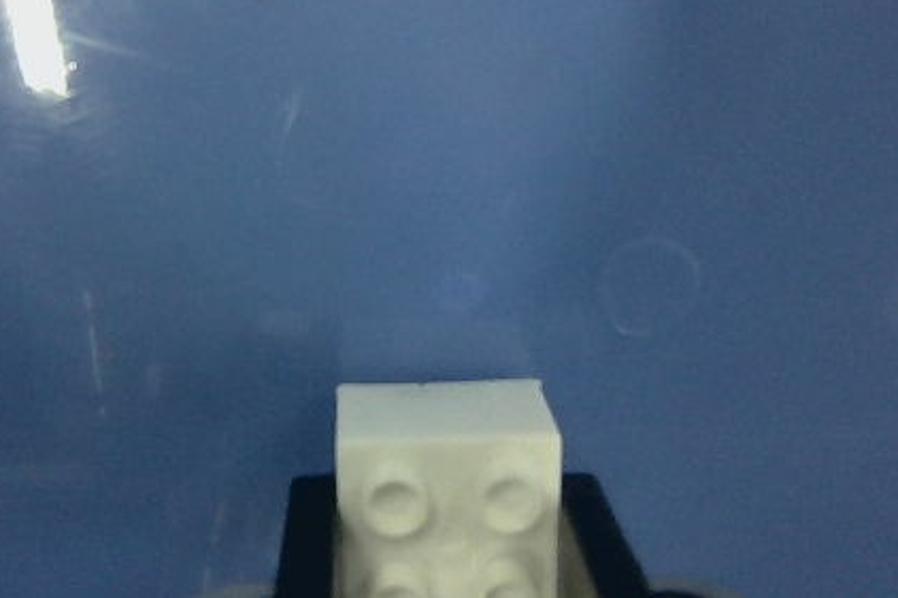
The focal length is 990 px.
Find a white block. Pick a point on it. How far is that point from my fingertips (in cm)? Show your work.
Where the fingertips would meet: at (441, 536), depth ~ 16.0 cm
White block: at (447, 467), depth ~ 14.0 cm
Forward = object depth - fingertip depth = 14.0 - 16.0 = -2.0 cm
Right of the fingertips ~ -0.1 cm
Down from the fingertips ~ -1.7 cm
Straight-line distance = sqrt(forward**2 + right**2 + down**2) = sqrt((-2.0)**2 + (-0.1)**2 + (-1.7)**2) = 2.6 cm
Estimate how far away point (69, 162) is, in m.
0.151
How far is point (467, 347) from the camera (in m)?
0.159
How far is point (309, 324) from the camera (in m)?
0.158
